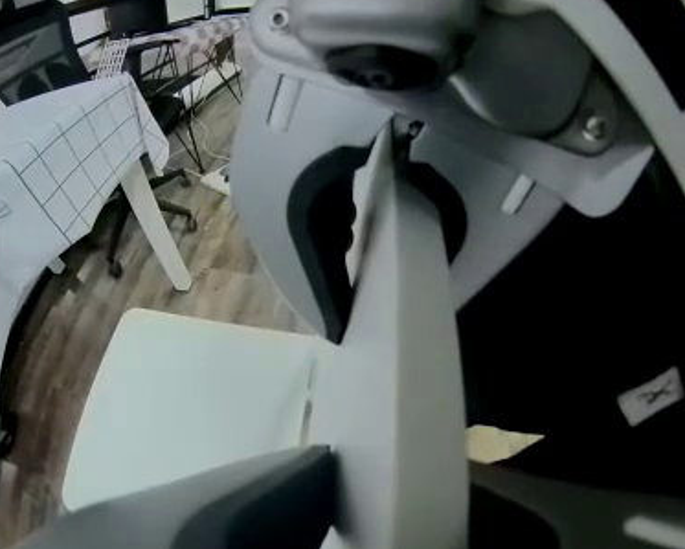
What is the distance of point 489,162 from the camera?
67 mm

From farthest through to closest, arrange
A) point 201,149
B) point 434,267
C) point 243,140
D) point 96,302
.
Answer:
point 201,149 → point 96,302 → point 434,267 → point 243,140

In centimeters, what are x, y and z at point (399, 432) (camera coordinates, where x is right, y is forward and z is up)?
(1.4, 6.1, -3.9)

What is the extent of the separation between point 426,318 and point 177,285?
1076mm

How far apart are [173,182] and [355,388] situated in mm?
1671

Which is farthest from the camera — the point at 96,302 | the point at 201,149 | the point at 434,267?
the point at 201,149

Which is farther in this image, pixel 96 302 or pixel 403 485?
pixel 96 302

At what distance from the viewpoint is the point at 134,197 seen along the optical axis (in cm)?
65.4

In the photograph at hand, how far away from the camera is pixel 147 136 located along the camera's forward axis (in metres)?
0.569

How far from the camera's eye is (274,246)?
95 mm

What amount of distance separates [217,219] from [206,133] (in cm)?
93.3

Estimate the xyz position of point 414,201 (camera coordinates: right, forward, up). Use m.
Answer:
(0.027, 0.104, 0.029)

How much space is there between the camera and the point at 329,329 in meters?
0.120

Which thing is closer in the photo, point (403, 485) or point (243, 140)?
point (403, 485)

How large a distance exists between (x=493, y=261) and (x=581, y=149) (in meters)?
0.043

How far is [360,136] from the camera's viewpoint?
69 mm

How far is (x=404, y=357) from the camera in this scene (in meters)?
0.074

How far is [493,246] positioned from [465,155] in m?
0.030

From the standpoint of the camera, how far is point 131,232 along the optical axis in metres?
1.145

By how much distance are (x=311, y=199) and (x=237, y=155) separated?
0.082 ft

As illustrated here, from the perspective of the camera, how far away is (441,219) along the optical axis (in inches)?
3.72

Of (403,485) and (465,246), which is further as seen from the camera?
(465,246)

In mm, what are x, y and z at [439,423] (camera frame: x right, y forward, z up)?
(25, 63, -38)
